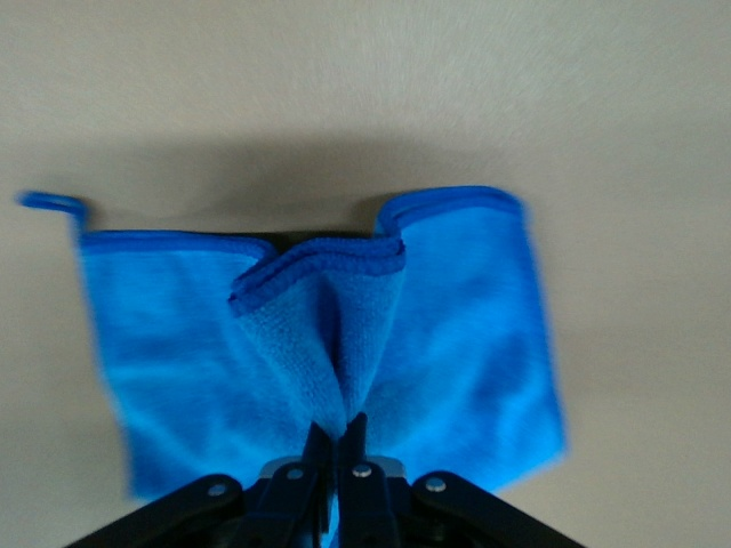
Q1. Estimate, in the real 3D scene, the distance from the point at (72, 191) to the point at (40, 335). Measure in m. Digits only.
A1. 0.076

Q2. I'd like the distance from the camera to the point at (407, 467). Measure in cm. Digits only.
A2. 20.1

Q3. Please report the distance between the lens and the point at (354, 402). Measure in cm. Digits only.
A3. 15.2

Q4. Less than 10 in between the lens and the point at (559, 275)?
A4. yes

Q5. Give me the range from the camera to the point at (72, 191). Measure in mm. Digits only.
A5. 190

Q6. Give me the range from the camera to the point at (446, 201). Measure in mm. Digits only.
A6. 182

